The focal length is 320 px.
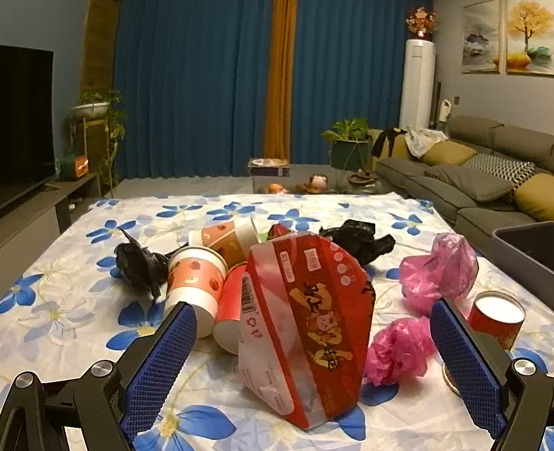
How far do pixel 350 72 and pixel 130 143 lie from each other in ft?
8.40

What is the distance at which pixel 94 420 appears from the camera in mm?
54

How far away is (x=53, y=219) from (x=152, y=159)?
1954 mm

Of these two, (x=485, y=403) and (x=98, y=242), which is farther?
(x=98, y=242)

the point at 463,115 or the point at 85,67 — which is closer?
the point at 85,67

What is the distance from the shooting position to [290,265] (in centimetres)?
25.0

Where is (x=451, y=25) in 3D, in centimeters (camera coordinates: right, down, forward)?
(189.4, -226.8, 259.6)

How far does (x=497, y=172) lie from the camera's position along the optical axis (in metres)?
1.76

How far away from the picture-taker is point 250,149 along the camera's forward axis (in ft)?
10.96

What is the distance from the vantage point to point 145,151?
10.466ft

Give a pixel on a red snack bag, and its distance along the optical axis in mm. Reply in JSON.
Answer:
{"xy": [310, 328], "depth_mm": 242}

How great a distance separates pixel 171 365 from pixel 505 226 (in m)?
1.72

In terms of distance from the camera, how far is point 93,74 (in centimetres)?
235.3

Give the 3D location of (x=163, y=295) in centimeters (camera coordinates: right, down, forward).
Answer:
(-14.4, 8.8, 37.1)

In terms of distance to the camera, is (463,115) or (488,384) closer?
(488,384)

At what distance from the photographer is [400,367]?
0.803 feet

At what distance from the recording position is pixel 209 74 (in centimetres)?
298.7

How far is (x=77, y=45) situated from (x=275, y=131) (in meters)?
2.24
